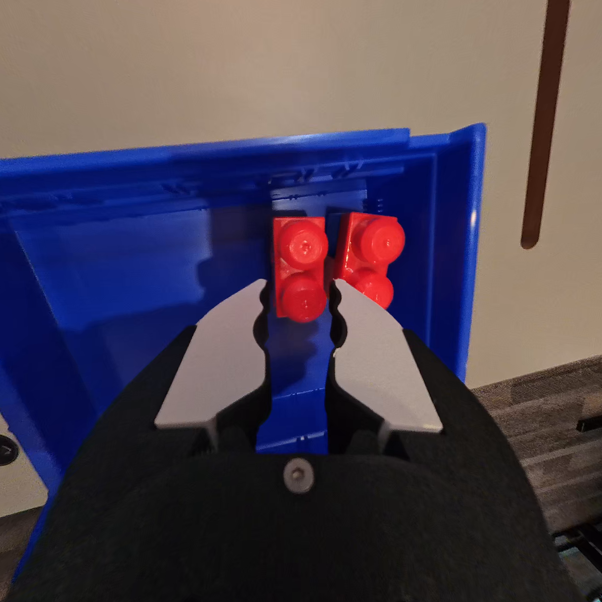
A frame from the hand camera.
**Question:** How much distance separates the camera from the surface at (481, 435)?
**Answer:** 61 mm

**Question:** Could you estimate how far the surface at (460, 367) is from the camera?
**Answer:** 148 mm

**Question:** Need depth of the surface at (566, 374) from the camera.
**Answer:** 1352 mm

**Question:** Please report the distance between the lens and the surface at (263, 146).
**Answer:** 98 mm

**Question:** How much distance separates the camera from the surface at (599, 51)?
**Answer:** 203 mm

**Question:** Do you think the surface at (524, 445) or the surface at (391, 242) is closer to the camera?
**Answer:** the surface at (391, 242)

